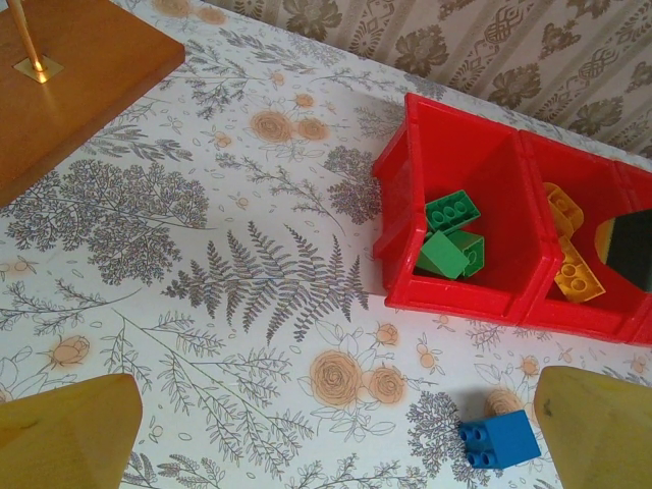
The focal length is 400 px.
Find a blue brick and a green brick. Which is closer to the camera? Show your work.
Blue brick: pixel (499, 442), depth: about 27.5 cm
Green brick: pixel (449, 213), depth: about 37.6 cm
Comparison: 27.5 < 37.6
Closer: blue brick
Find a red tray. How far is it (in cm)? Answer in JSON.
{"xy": [446, 150], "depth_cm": 39.0}
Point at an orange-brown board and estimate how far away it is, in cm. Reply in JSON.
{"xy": [114, 56], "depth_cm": 34.1}
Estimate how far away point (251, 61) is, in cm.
41.7
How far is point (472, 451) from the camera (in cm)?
28.9
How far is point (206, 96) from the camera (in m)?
0.375
